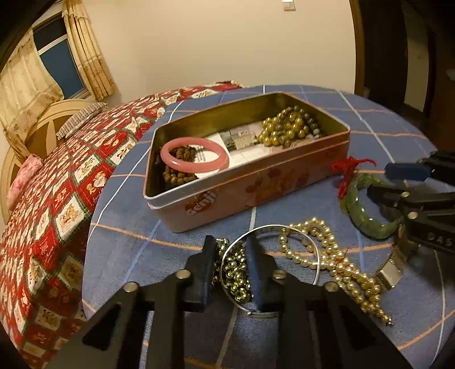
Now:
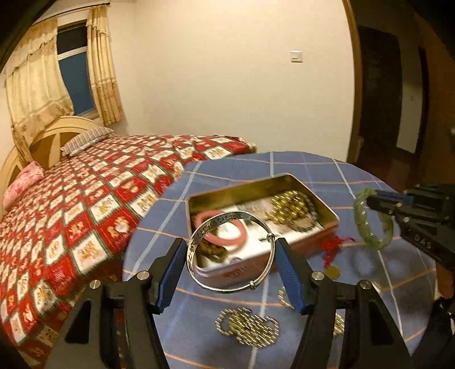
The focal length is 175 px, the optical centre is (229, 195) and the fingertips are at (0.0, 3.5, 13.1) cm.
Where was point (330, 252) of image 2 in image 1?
[344, 179]
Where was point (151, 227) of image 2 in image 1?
[124, 172]
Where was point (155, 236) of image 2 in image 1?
[125, 180]
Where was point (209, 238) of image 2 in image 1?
[175, 165]
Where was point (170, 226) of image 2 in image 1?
[142, 165]
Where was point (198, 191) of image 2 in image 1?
[171, 121]
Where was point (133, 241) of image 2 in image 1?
[103, 190]
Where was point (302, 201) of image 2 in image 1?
[300, 118]
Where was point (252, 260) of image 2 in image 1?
[221, 178]
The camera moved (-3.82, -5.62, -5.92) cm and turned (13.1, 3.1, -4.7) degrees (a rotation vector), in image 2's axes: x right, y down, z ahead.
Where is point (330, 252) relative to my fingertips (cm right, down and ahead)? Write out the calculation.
Same point in image 1: (344, 179)
Lens distortion: too large to triangulate
Estimated depth ≈ 20.5 cm
Right of the camera ≈ 14.2 cm
Down from the camera ≈ 8.0 cm
Offset = (right, down, depth) - fingertips = (14.2, 8.0, 20.5) - (0.0, 3.5, 13.1) = (14.2, 4.5, 7.4) cm
Would closing now pinch that exact spot? no
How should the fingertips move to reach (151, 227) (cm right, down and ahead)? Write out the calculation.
Same point in image 1: (124, 172)
Lens distortion: too large to triangulate
Estimated depth ≈ 29.4 cm
Right of the camera ≈ -14.1 cm
Down from the camera ≈ 5.9 cm
Offset = (right, down, depth) - fingertips = (-14.1, 5.9, 29.4) - (0.0, 3.5, 13.1) = (-14.1, 2.4, 16.3) cm
Would closing now pinch that exact spot? no
